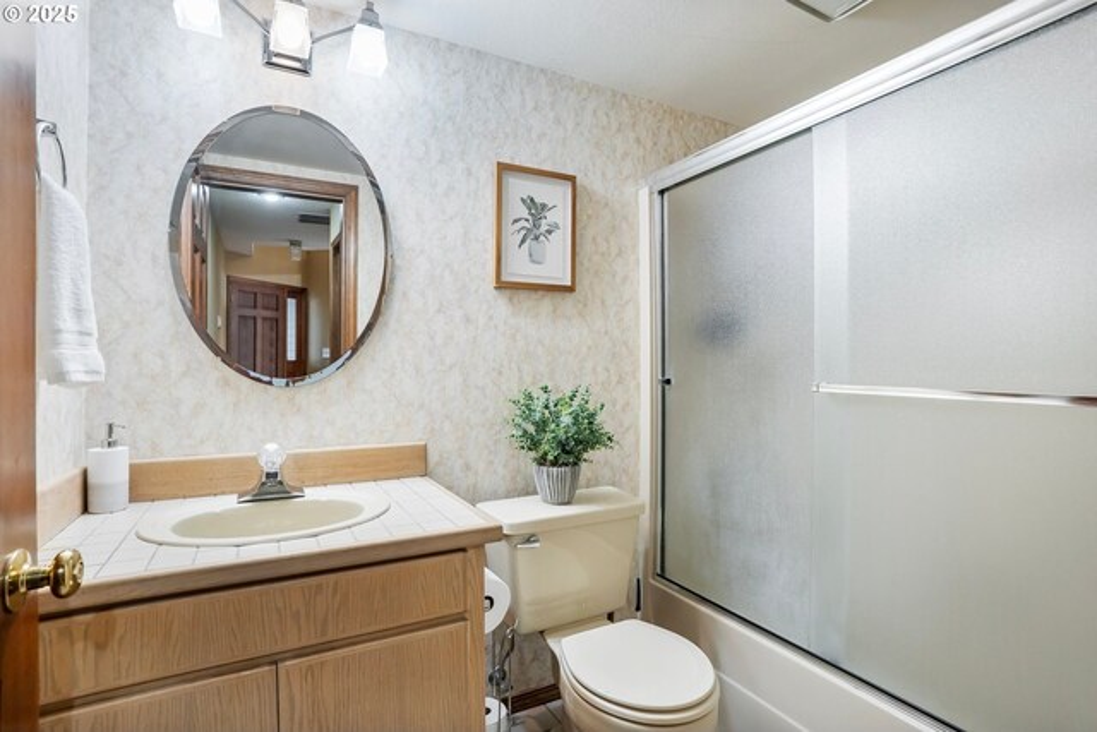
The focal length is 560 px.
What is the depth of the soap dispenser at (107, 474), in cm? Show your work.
Edges: (108, 422), (107, 514)
Physical size ≈ 21.6 cm
Apparent size = √((108 − 107)² + (514 − 422)²) = 92 px
Depth = focal length × physical size ÷ apparent size = 560 × 21.6 ÷ 92 = 131.5 cm
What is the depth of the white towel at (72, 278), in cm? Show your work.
Edges: (65, 187), (72, 386)
Physical size ≈ 35.7 cm
Apparent size = √((72 − 65)² + (386 − 187)²) = 199 px
Depth = focal length × physical size ÷ apparent size = 560 × 35.7 ÷ 199 = 100.5 cm
